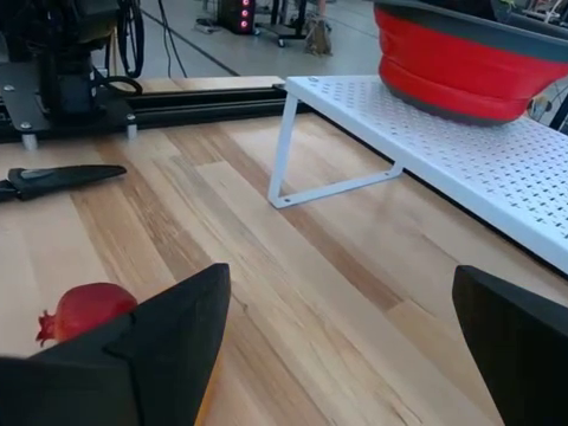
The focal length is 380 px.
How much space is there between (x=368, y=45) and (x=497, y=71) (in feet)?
17.260

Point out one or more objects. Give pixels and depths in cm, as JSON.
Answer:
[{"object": "knife", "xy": [23, 184], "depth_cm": 35.4}]

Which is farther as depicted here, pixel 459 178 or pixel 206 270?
pixel 459 178

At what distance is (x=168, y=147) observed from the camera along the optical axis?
484mm

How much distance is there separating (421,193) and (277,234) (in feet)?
0.761

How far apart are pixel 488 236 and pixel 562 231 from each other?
0.859 ft

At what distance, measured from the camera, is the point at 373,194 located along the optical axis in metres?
0.477

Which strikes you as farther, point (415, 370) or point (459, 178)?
point (415, 370)

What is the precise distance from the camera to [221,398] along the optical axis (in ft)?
0.781

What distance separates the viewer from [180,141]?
0.502m

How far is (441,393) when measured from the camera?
10.37 inches

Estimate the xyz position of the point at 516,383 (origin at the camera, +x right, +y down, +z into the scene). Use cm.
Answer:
(4.8, 3.6, 7.6)

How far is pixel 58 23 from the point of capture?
0.384 m

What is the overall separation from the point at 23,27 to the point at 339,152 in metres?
0.389

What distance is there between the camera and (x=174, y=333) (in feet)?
0.242

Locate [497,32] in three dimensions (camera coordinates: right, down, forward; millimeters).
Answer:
(145, -122, 251)

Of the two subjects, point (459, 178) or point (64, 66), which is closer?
point (459, 178)

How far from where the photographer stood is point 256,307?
11.89 inches
